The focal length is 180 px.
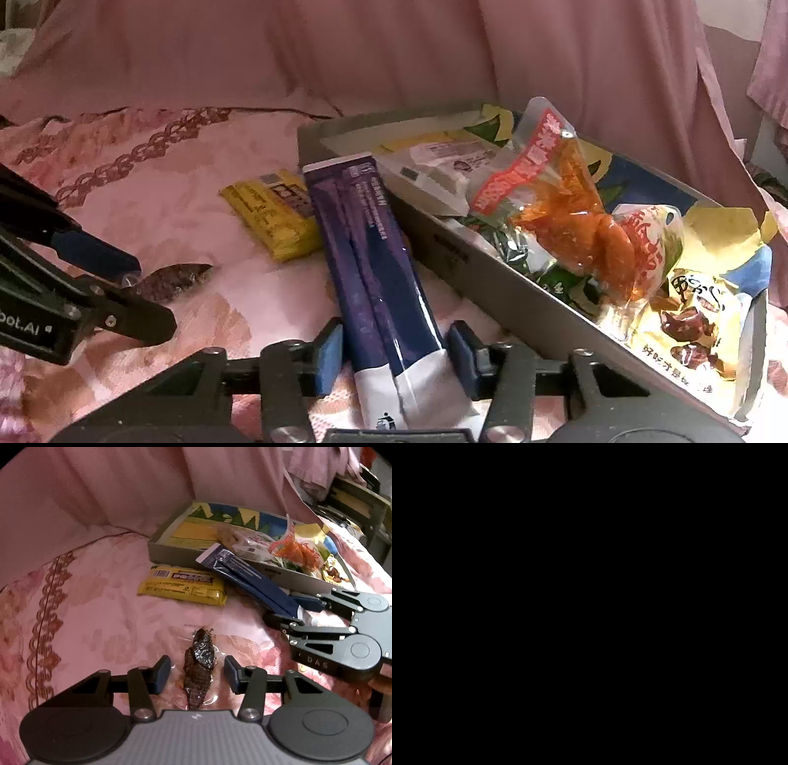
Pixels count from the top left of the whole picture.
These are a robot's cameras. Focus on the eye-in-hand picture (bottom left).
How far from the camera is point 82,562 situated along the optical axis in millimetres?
251

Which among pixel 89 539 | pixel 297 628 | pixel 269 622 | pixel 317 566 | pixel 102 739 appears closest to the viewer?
pixel 102 739

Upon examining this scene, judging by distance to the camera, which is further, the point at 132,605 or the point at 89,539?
the point at 89,539

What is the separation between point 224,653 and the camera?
0.17 m

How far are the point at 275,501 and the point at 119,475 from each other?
0.40 m

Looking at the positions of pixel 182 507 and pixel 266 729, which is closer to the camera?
pixel 266 729

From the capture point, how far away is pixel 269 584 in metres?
0.21

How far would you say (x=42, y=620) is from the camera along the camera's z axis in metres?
0.17

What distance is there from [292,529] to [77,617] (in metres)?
0.30

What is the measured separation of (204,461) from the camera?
305mm

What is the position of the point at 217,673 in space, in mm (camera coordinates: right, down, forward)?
(18, 50, 156)

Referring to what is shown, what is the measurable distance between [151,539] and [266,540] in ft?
0.69

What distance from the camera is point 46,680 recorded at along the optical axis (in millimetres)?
127

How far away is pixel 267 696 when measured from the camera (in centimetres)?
14.6

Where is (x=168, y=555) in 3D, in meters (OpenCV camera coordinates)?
(-0.043, -0.090, 0.257)

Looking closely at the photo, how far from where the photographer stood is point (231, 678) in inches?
4.52

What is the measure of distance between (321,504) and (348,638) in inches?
35.96
